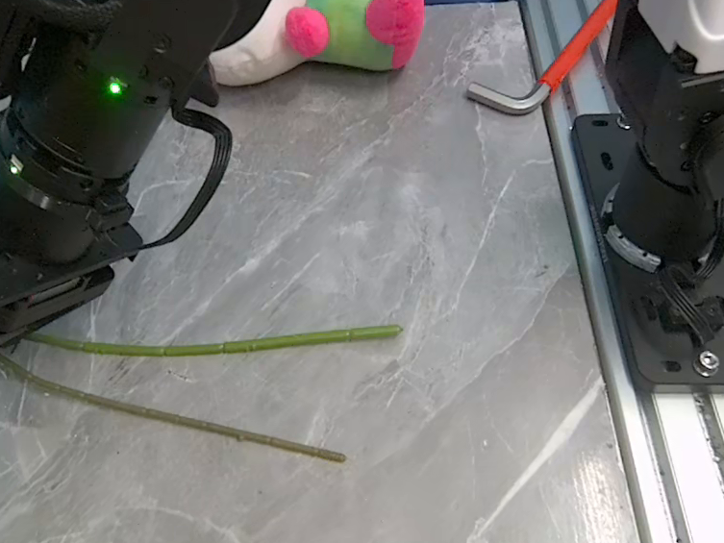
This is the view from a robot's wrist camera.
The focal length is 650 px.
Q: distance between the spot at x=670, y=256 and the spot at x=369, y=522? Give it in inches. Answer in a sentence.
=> The segment joining the spot at x=670, y=256 and the spot at x=369, y=522 has a length of 8.7 inches.
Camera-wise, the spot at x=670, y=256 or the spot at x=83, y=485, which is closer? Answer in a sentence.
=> The spot at x=670, y=256 and the spot at x=83, y=485 differ in depth, and the closer of them is the spot at x=83, y=485.
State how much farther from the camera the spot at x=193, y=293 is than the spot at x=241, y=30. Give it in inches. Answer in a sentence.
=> Measured from the camera, the spot at x=193, y=293 sits behind the spot at x=241, y=30 by 6.8 inches.
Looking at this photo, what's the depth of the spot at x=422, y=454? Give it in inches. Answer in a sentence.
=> Seen from the camera, the spot at x=422, y=454 lies at a depth of 13.5 inches.
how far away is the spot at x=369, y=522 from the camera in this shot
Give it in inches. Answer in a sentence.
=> The range from the camera to the spot at x=369, y=522 is 12.7 inches.
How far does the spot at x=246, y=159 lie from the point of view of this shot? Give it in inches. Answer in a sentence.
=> The distance between the lens and the spot at x=246, y=159 is 18.4 inches.
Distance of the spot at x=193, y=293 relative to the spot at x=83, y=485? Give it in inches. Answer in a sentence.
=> From the spot at x=83, y=485 to the spot at x=193, y=293 it is 4.8 inches.
